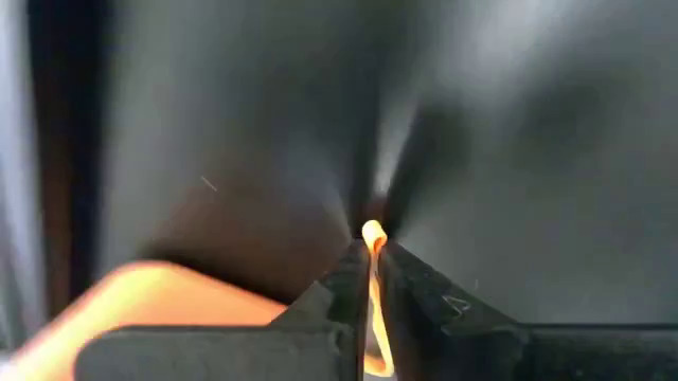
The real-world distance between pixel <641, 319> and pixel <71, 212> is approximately 20.1 cm.
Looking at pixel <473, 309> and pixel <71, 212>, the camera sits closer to pixel <473, 309>.
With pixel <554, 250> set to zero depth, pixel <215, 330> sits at -7.2 cm.
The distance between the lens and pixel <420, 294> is 6.8 cm.
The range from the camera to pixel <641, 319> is 11.9 cm.
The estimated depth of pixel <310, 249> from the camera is 11.9 cm.
